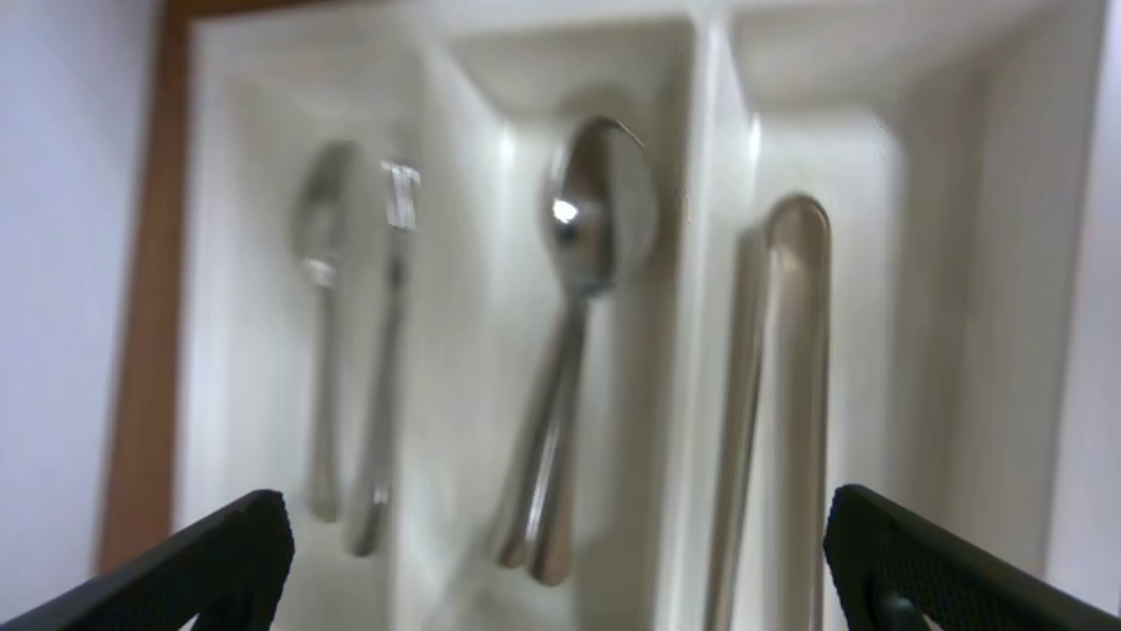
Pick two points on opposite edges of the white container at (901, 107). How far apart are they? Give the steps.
Actual span ≈ 31.7 cm
Edges: (184, 315), (1067, 315)
Span in pixels = 1067 - 184 = 883 px
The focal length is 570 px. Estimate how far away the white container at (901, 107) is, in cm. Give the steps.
Depth = focal length × actual span / span in pixels = 570 × 31.7 / 883 = 20.5 cm
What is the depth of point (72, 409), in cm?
33.3
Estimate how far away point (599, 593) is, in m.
0.237
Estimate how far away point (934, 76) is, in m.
0.185
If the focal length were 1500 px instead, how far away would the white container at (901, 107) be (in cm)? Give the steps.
Depth = focal length × actual span / span in pixels = 1500 × 31.7 / 883 = 53.9 cm
